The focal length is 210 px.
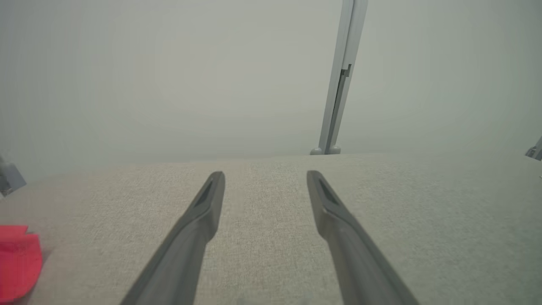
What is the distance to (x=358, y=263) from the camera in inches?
2.40

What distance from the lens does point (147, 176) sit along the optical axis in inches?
12.61

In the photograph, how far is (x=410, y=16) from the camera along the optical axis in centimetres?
54.9

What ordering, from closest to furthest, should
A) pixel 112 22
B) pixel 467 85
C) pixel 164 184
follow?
pixel 164 184
pixel 112 22
pixel 467 85

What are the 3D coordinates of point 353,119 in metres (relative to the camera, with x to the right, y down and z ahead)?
(0.276, -0.146, 0.691)

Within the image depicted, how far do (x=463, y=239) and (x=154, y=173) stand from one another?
0.416 meters

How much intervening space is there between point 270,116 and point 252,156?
0.484ft

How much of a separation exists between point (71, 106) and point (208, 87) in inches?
14.45

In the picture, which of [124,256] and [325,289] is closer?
[325,289]

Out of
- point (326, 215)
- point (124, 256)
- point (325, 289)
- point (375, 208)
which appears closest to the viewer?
point (326, 215)

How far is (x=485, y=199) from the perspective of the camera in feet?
0.914

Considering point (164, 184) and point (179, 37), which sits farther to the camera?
point (179, 37)

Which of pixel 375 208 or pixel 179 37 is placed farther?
pixel 179 37

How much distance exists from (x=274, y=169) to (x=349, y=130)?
0.469 m

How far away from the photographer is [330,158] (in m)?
0.387

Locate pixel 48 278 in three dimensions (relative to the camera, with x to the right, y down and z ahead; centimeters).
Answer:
(-19.5, 10.2, 17.0)

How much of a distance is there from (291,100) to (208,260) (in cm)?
52.4

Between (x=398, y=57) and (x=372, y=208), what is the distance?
0.567 meters

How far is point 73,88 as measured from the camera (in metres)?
0.512

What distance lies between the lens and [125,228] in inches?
8.73

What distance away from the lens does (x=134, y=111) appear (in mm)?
566

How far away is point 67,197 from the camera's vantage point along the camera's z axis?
272 mm

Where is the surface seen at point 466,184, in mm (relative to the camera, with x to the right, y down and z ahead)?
(305, 34, 312)
